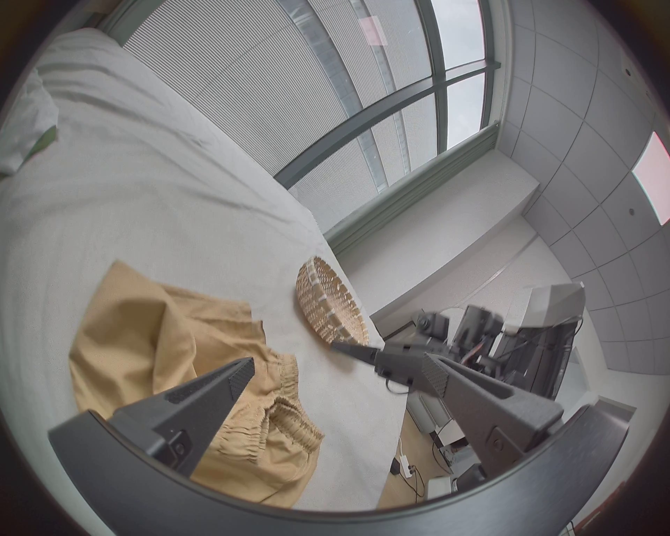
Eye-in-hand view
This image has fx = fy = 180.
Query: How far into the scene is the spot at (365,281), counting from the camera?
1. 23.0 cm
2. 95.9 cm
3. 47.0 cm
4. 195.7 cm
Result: 4
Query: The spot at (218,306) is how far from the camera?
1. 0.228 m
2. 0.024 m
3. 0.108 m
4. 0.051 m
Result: 1
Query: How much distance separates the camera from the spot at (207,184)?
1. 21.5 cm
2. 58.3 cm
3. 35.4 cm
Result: 3
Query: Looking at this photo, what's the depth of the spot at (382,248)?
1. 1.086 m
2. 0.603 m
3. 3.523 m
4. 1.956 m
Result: 4
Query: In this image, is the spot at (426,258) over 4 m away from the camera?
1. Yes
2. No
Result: 2
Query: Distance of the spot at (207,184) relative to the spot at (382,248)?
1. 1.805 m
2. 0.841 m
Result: 1
